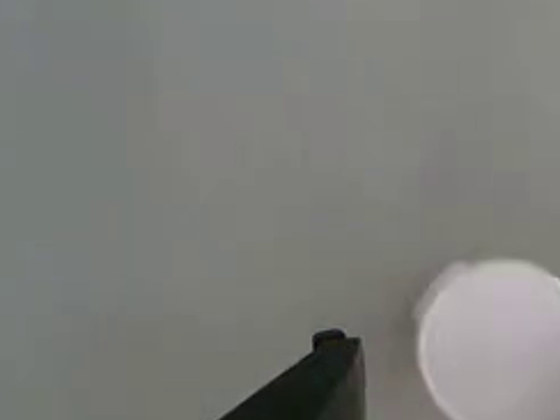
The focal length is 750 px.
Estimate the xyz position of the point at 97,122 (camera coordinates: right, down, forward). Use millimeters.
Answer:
(-41, -20, 191)

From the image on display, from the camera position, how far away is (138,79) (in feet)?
0.625

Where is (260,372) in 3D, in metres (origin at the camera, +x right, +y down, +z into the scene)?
(-0.004, 0.038, 0.177)

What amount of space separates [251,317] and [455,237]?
0.051 m

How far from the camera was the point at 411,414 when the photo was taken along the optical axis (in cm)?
17.0

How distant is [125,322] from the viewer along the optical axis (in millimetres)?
184

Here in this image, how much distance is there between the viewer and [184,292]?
0.598ft

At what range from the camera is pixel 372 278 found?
17.5cm

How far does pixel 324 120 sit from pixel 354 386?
10.2 cm

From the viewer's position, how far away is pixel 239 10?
18.9cm

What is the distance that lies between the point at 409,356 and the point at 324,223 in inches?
1.46

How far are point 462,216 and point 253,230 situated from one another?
1.94 inches

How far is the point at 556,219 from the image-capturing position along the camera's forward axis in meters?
0.170

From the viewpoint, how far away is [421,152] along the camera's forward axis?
0.177 meters

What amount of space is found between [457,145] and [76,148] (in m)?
0.089

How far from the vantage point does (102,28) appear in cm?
19.4

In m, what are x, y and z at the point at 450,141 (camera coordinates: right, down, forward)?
(0.041, -0.017, 0.176)

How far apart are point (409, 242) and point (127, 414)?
7.6 centimetres
